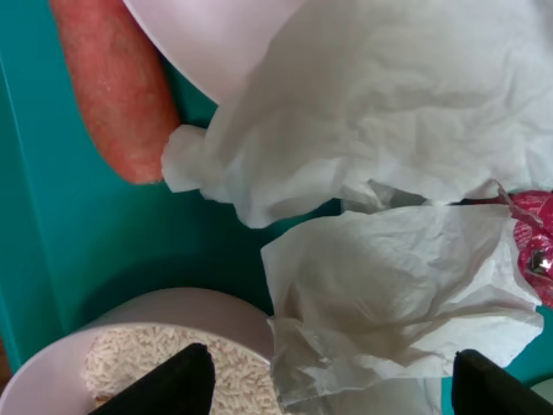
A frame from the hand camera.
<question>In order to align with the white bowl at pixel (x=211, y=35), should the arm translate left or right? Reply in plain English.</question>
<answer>With respect to the fingers, the white bowl at pixel (x=211, y=35) is located on the left.</answer>
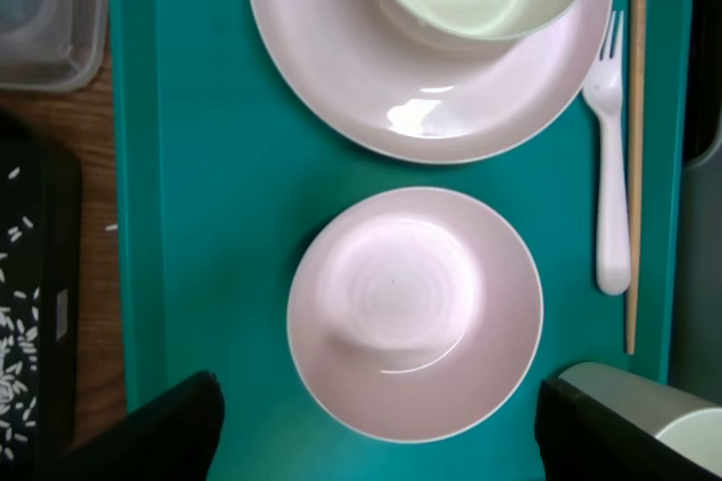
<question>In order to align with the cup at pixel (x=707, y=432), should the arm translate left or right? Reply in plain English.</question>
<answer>With respect to the fingers, the cup at pixel (x=707, y=432) is located on the right.</answer>
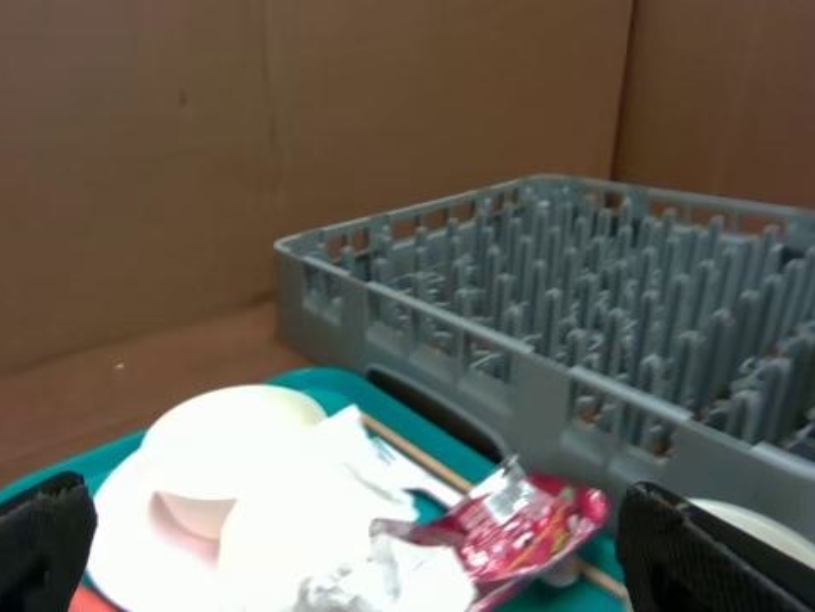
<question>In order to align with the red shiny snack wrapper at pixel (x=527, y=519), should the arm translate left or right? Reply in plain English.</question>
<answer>With respect to the fingers, the red shiny snack wrapper at pixel (x=527, y=519) is located on the right.</answer>
